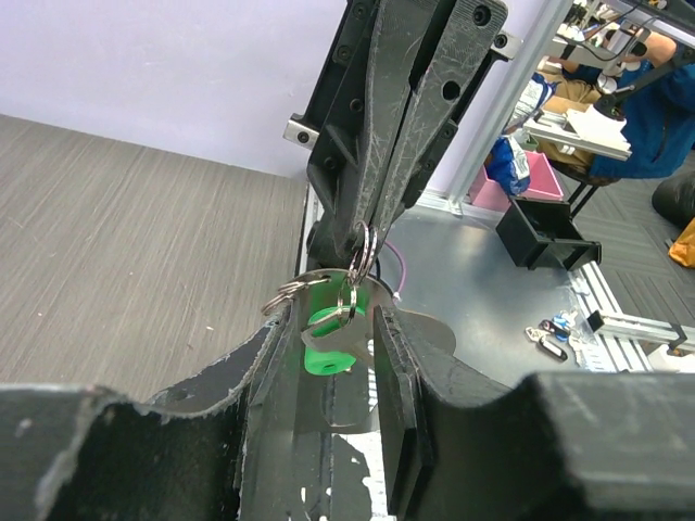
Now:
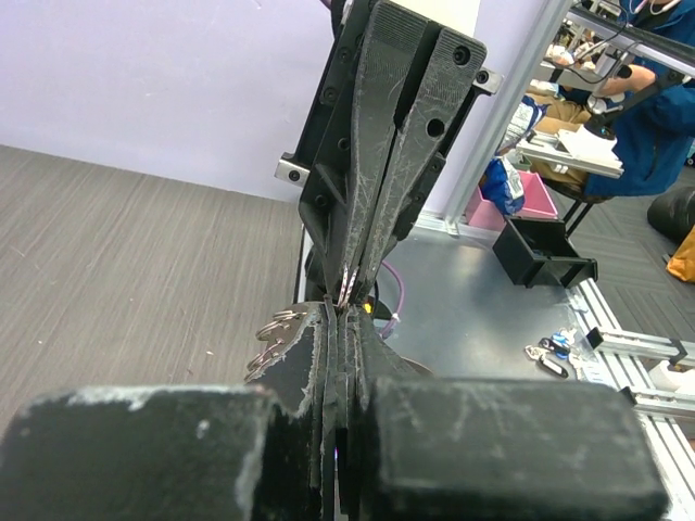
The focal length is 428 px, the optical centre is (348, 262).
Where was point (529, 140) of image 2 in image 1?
[536, 120]
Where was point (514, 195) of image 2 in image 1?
[519, 176]
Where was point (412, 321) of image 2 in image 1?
[413, 300]
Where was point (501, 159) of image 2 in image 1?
[508, 138]
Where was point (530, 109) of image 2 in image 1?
[540, 86]
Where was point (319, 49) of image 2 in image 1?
[326, 19]
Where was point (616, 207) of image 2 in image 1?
[620, 191]
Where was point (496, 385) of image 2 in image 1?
on the gripper
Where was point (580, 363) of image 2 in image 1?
[580, 345]
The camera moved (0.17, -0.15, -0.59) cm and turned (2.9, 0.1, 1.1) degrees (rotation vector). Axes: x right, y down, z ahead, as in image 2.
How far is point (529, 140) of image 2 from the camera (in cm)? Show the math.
Match in image 1: (536, 120)
Lens distortion: small
Without the rotation = (536, 120) rotated by (-2.9, -0.1, -1.1) degrees = (530, 140)
Parallax in x = 530 - 529 = 1 px, too small to triangulate
Depth by eye ~ 126.9 cm
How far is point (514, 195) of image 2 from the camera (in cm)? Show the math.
Match in image 1: (519, 176)
Lens distortion: small
Without the rotation = (519, 176) rotated by (-2.9, -0.1, -1.1) degrees = (515, 195)
Parallax in x = 515 - 514 = 1 px, too small to triangulate
Depth by eye ~ 83.6 cm
